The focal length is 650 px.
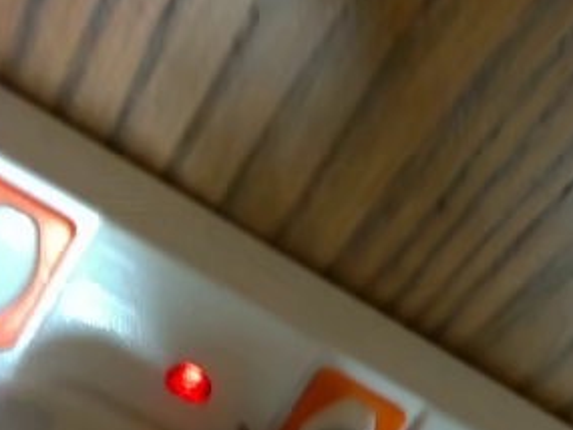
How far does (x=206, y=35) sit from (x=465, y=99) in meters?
0.038

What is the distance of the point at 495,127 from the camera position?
0.094 metres

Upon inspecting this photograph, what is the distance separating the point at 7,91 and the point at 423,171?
6.4 cm

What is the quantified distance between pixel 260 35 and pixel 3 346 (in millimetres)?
56

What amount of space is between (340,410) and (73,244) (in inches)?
1.72

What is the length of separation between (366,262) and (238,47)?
39mm

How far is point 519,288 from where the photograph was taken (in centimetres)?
10.3

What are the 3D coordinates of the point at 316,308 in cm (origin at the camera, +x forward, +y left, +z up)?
(9.8, -0.5, -1.4)

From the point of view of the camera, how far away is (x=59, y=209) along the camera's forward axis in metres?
0.089

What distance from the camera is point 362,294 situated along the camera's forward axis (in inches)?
4.28

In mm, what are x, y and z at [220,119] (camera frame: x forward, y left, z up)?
(101, 10, 14)

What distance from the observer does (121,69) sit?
101mm

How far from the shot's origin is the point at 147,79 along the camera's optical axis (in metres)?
0.101

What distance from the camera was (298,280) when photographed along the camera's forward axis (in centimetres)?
10.2

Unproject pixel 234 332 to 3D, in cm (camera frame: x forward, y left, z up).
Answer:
(9.1, 0.7, -1.6)

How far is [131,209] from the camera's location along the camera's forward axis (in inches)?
3.70

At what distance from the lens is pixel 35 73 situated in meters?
0.104
